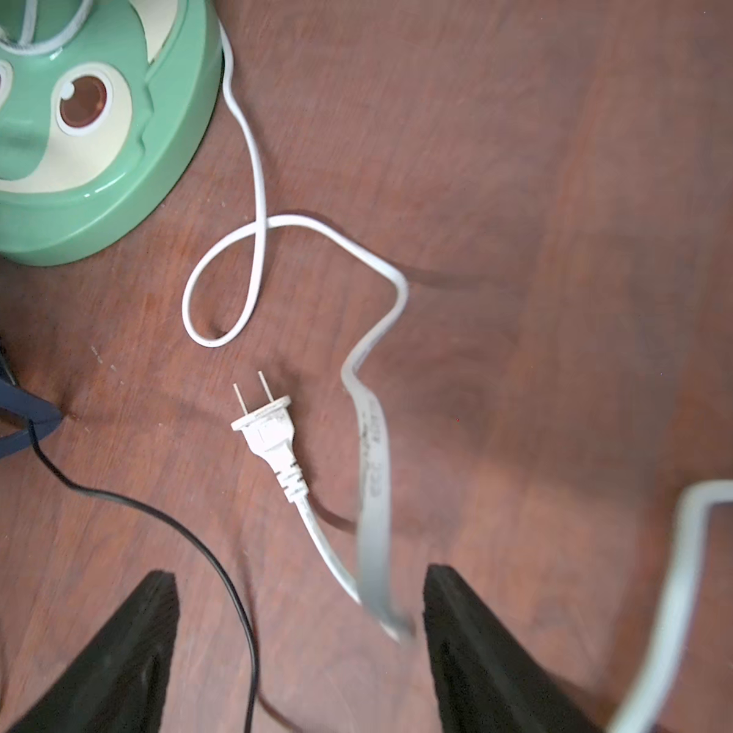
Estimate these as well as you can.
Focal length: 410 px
Along the tool's pointing axis, how far past the tip is the white plug at pixel [267, 426]? Give it in mm. Just the number. 94
How far is the white plug at pixel [267, 426] laterally from where the fingertips are? Give it in mm. 20 to the left
